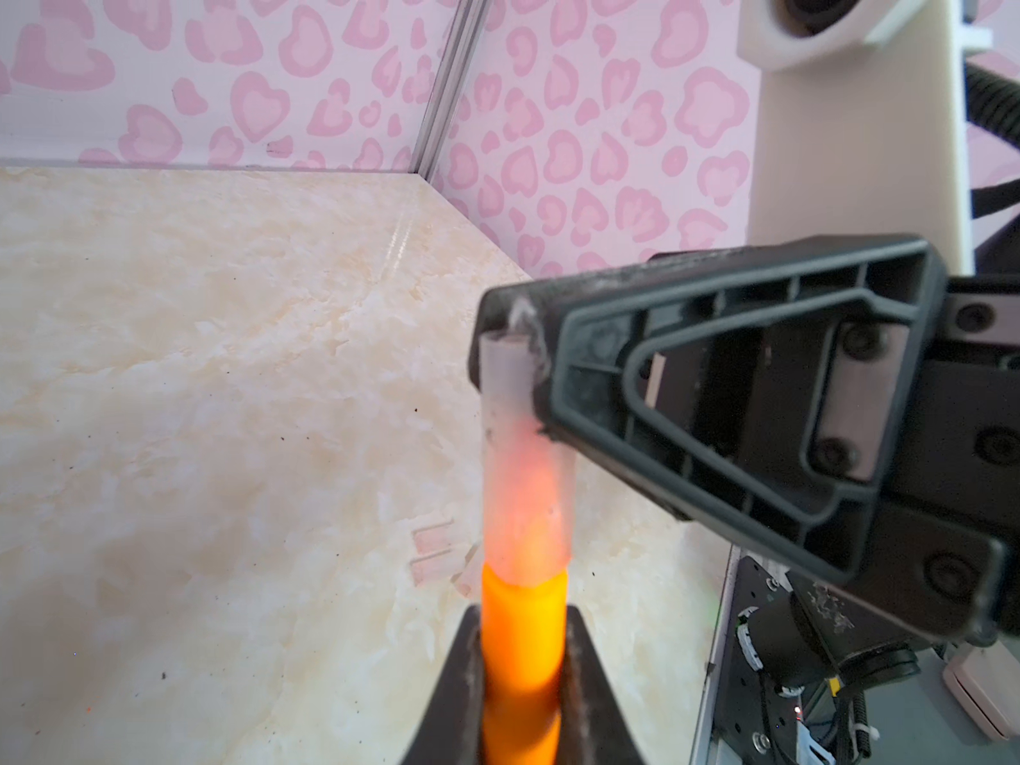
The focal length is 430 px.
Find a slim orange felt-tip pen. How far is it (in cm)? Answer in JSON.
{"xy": [537, 645], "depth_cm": 6.8}
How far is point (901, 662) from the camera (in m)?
0.302
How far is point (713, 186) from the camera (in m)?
0.591
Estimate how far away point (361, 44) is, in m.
0.575
